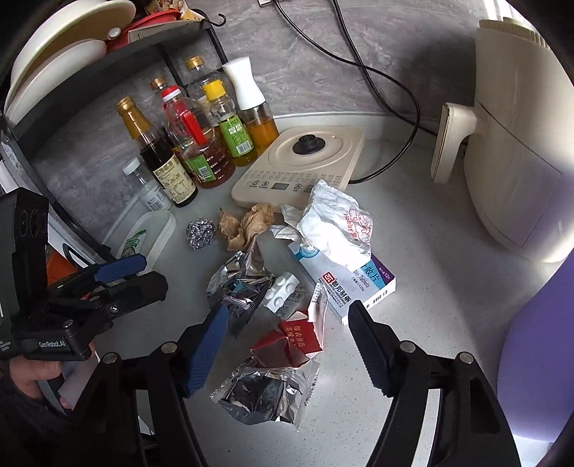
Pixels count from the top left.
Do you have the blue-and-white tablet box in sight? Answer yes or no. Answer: Yes
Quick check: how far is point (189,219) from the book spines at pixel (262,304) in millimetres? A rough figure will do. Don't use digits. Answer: Not in this picture
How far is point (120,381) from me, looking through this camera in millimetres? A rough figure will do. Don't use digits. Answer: Fifty-three millimetres
